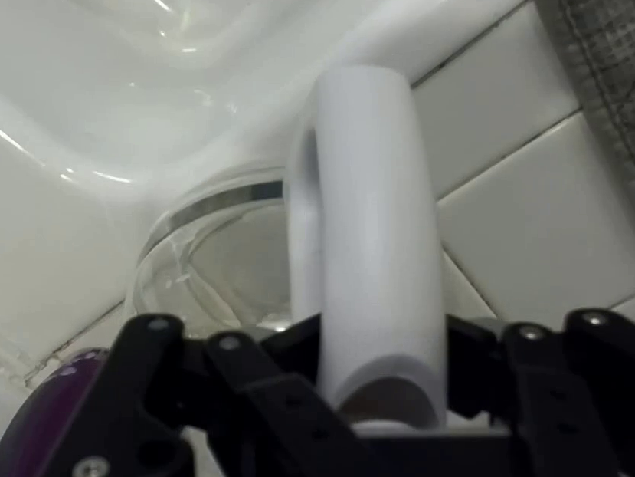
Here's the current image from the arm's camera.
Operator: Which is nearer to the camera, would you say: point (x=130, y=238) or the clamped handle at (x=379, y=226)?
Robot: the clamped handle at (x=379, y=226)
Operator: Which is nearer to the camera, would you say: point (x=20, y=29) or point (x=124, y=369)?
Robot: point (x=124, y=369)
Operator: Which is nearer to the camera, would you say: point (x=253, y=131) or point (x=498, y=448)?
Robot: point (x=498, y=448)
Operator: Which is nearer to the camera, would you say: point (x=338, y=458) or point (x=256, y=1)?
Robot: point (x=338, y=458)
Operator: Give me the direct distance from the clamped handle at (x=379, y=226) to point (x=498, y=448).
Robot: about 6 cm
